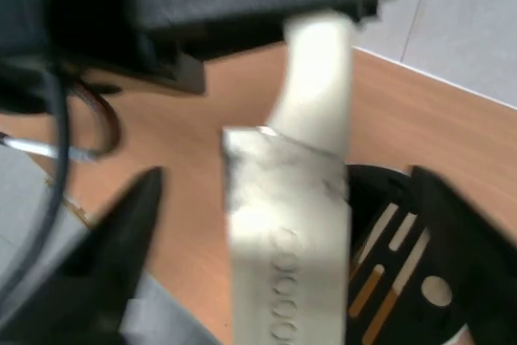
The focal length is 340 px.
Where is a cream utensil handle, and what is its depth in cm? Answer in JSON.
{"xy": [288, 211], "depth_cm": 11.5}
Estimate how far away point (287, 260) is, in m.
0.114
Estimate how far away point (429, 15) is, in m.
0.588
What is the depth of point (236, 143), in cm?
11.7
